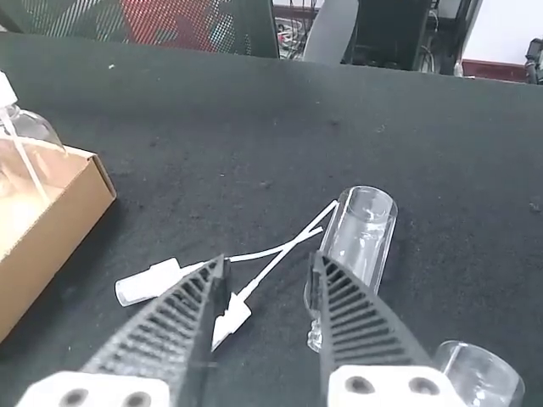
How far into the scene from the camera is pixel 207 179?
34.7 centimetres

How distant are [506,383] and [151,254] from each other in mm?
241

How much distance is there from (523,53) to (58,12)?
67.23 inches

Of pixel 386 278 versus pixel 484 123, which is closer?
pixel 386 278

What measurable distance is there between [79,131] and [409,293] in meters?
0.354

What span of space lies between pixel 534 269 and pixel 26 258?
1.169 feet

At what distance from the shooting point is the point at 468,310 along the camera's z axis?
0.254 meters

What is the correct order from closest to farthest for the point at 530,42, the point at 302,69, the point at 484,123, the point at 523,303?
the point at 523,303
the point at 484,123
the point at 302,69
the point at 530,42

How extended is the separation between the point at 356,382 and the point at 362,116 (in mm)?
333

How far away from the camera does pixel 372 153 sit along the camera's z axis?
348mm

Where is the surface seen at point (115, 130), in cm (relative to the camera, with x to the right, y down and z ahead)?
(-15.7, -7.3, 40.3)

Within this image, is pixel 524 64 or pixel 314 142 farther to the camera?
pixel 524 64

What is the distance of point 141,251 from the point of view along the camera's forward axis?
12.03 inches

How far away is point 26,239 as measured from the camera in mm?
271

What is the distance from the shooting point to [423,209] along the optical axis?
0.306 metres

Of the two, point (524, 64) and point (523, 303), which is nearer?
point (523, 303)

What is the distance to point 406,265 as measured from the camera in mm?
277

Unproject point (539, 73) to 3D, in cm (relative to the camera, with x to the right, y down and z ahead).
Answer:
(101.0, -46.8, 142.0)

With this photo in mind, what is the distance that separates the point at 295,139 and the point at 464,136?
0.500 ft

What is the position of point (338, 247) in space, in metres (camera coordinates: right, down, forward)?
(0.048, 0.032, 0.257)

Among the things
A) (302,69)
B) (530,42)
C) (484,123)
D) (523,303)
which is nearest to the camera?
(523,303)

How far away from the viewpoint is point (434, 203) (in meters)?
0.308

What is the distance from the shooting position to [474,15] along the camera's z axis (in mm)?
1571
